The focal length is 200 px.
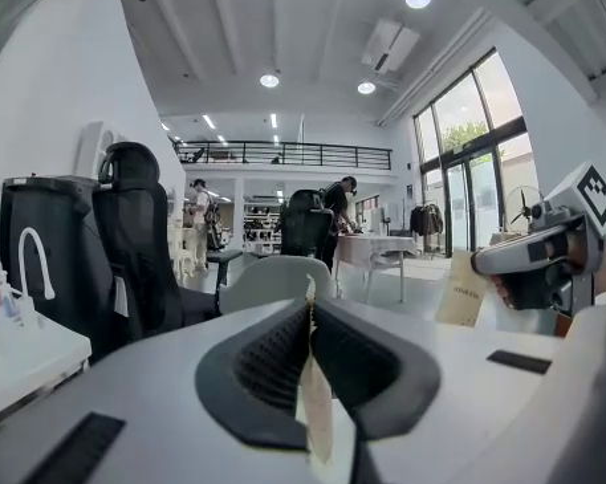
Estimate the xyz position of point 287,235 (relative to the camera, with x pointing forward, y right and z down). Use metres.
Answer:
(1.449, -0.115, -0.046)

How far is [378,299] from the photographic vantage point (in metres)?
2.346

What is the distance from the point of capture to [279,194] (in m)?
5.842

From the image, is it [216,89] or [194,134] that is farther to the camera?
[194,134]

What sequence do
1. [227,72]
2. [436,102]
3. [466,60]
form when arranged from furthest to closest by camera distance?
[227,72]
[436,102]
[466,60]

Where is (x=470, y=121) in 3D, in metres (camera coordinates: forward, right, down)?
(3.107, 3.723, -2.471)

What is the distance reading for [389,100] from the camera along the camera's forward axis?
4.798m

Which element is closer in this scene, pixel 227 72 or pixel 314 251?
pixel 314 251

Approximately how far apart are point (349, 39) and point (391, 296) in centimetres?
564.2

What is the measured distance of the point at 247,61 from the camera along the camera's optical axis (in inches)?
163.73

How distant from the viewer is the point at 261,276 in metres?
0.592

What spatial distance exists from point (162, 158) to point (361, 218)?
5978 mm

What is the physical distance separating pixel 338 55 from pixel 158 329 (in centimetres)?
623.9

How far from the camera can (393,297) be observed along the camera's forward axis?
92.36 inches

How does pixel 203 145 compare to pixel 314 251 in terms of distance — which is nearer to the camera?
pixel 314 251

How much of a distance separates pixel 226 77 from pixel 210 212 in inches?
179.58

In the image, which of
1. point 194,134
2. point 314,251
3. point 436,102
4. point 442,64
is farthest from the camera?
point 194,134

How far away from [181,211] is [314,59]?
17.032ft

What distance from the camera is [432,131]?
4.252 metres

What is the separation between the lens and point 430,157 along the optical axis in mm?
4545

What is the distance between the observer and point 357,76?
4395 mm

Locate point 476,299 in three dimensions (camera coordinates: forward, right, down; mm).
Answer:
(173, 179, 67)

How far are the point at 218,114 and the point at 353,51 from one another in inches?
170.81
